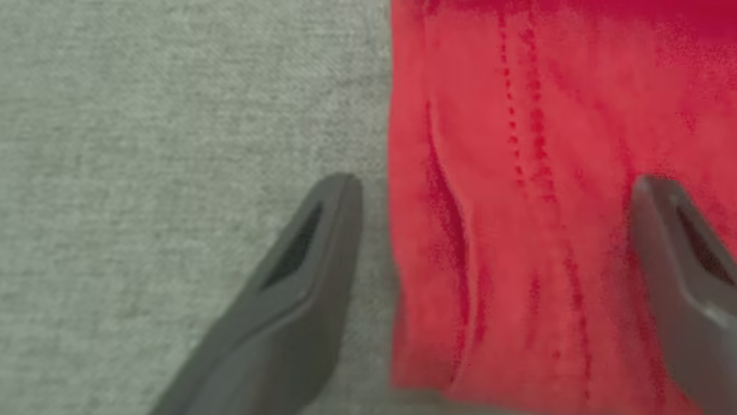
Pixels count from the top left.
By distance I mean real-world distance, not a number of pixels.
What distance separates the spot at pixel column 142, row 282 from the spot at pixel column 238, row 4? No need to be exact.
2 inches.

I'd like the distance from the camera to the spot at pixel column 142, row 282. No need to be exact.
4 inches.

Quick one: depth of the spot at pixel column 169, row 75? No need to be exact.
5 inches.

